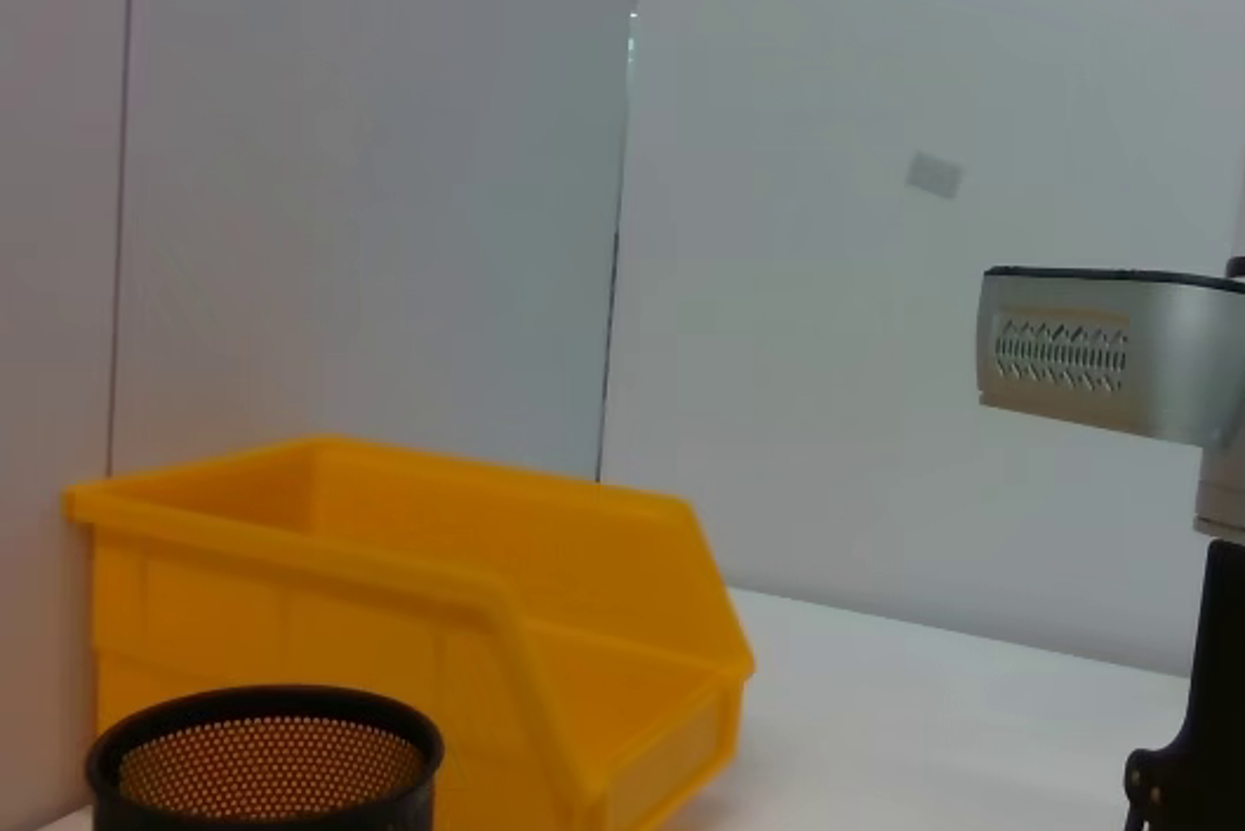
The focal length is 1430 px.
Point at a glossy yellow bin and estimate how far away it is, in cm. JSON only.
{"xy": [551, 615], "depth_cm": 58.9}
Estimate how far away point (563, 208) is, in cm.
83.4
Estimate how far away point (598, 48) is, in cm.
85.2
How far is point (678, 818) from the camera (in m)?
0.564
